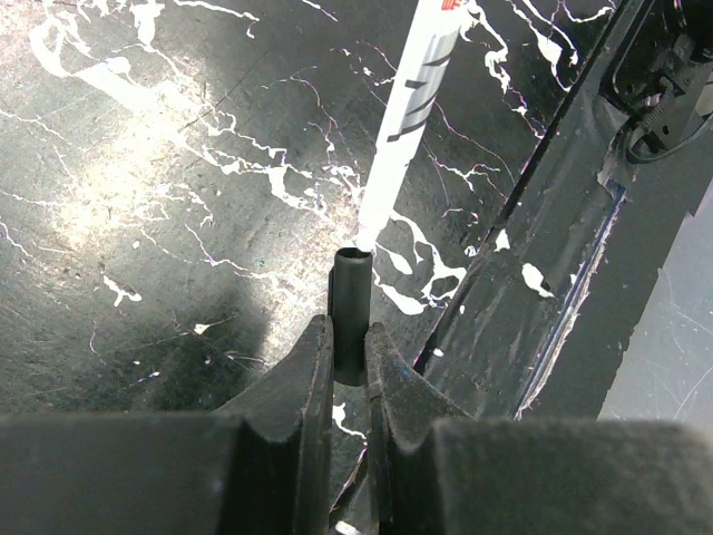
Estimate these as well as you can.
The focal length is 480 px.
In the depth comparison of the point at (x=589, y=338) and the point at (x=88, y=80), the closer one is the point at (x=88, y=80).
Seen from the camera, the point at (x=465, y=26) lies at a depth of 10.3 inches.
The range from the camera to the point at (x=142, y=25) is 7.8 inches.
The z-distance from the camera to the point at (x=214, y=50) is 8.3 inches.
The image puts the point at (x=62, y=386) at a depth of 7.2 inches.
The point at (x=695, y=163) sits 13.2 inches from the camera.
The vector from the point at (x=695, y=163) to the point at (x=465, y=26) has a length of 7.9 inches.
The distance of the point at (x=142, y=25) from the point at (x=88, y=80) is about 1.3 inches.
